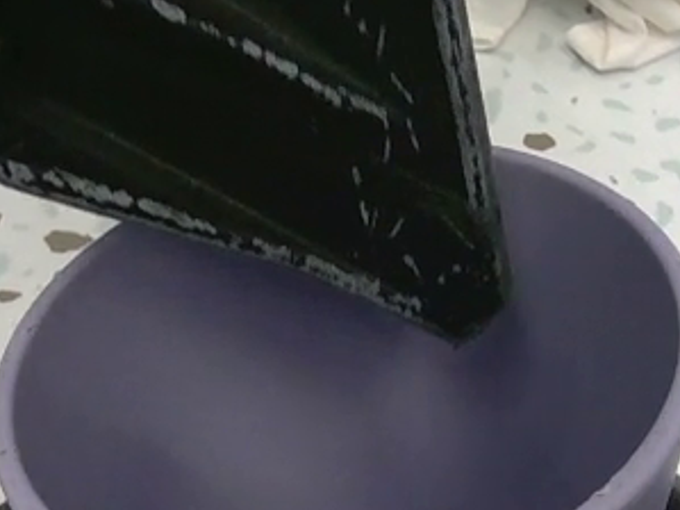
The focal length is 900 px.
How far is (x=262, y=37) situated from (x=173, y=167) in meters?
0.019

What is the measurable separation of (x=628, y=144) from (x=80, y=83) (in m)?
0.469

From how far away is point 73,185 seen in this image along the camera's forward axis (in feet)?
0.336

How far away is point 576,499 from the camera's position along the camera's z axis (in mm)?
144

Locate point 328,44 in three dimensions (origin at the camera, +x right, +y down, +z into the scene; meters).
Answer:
(-0.001, -0.024, 0.105)

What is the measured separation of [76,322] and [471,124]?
5.9 centimetres

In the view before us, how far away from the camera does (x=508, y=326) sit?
0.144m

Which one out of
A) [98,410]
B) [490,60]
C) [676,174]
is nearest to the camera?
[98,410]

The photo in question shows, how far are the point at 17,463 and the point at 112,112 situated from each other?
41mm

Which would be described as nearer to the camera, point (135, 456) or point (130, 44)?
point (130, 44)

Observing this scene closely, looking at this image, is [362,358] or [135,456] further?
[362,358]

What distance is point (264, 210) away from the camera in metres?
0.116

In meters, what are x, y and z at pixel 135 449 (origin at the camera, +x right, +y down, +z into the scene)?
(-0.030, 0.029, 0.132)

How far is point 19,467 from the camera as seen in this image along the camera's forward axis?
95mm

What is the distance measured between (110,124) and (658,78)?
0.513 metres

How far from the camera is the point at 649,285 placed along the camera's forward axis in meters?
0.112

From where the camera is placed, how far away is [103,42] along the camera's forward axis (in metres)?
0.104

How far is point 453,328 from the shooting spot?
5.04 inches

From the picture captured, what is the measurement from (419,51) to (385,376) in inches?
2.68

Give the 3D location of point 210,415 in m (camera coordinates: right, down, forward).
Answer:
(-0.021, 0.026, 0.146)

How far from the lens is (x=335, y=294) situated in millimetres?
150

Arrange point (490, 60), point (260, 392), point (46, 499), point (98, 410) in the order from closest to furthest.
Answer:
point (46, 499) → point (98, 410) → point (260, 392) → point (490, 60)
